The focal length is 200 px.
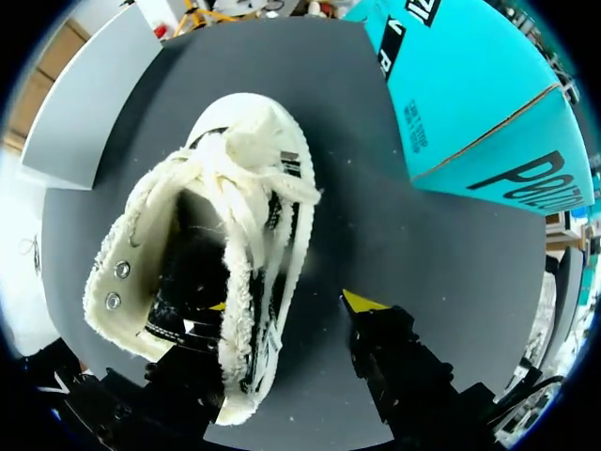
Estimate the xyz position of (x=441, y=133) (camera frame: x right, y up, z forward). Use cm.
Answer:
(9.4, 5.9, 9.8)

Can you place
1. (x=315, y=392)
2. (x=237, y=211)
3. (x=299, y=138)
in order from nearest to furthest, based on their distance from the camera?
(x=237, y=211) < (x=299, y=138) < (x=315, y=392)

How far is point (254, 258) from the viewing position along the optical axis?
0.221 feet

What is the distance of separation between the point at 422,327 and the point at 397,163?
0.500 feet

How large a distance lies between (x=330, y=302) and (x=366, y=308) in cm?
5.7

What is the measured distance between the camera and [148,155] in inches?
6.37

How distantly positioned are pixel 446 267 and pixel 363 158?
0.128 metres

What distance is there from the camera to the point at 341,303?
0.144m

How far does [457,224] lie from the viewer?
15.0 centimetres

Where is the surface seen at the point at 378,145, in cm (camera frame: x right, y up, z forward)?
(7.0, 7.0, 15.9)

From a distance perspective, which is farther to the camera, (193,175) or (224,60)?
(224,60)

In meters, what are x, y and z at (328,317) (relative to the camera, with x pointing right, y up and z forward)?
(0.022, -0.074, 0.143)

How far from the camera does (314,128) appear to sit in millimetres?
161

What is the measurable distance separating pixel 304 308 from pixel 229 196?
111mm

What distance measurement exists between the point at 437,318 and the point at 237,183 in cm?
19.9

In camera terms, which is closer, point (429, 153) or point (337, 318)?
point (429, 153)

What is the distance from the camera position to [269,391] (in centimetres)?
13.4

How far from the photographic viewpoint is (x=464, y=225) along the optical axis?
0.493 feet

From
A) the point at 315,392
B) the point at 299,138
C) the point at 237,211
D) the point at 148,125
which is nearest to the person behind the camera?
the point at 237,211

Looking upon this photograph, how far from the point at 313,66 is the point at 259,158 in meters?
0.176

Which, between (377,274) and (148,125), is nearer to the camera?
(377,274)

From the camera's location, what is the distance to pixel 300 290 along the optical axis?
0.146 m

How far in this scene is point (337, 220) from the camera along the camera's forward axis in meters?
0.152
